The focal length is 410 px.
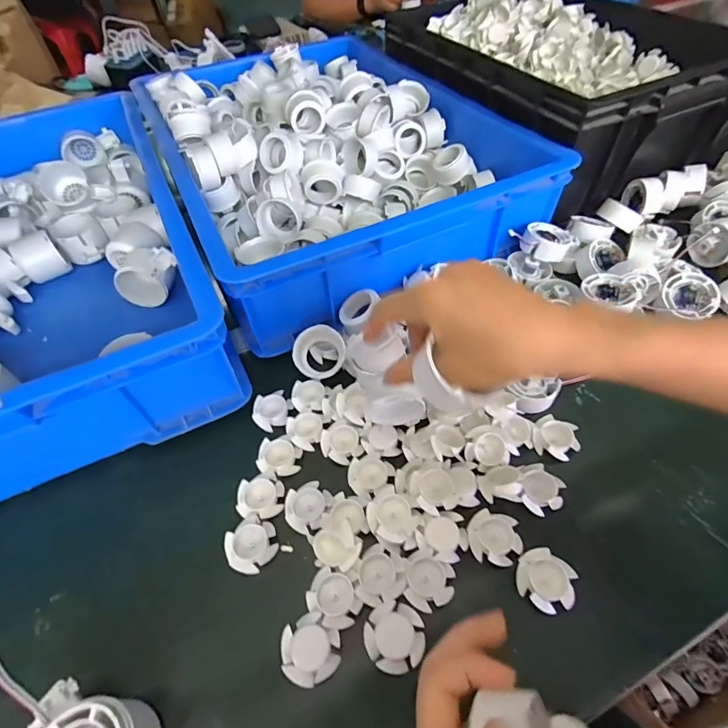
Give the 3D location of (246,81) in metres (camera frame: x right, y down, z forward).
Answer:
(-0.196, -0.472, 0.688)

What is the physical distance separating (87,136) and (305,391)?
57.1cm

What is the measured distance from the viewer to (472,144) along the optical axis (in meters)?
0.590

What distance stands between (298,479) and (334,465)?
0.034 metres

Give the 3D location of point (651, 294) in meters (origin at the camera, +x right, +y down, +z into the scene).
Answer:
(0.316, -0.077, 0.455)

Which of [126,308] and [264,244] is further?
[126,308]

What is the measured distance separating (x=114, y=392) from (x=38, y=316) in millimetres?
287

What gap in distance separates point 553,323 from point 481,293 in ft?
0.137

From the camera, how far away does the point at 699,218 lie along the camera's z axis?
1.719 feet

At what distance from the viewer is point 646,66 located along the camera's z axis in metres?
0.611

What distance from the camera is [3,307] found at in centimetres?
49.1

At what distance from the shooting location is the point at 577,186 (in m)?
0.543

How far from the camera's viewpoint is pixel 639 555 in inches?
16.66

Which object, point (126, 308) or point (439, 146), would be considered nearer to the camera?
point (126, 308)

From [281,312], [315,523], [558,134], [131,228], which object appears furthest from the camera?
[131,228]

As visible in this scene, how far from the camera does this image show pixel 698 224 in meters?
0.526

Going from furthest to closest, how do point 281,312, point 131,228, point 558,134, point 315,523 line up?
1. point 131,228
2. point 558,134
3. point 281,312
4. point 315,523

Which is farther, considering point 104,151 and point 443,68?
point 104,151

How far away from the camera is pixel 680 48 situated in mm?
584

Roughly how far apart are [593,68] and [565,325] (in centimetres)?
62.2

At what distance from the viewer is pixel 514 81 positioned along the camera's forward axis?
1.669ft

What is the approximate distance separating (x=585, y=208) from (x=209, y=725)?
0.664m

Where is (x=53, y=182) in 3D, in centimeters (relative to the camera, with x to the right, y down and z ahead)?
(-43.6, -25.6, 57.9)
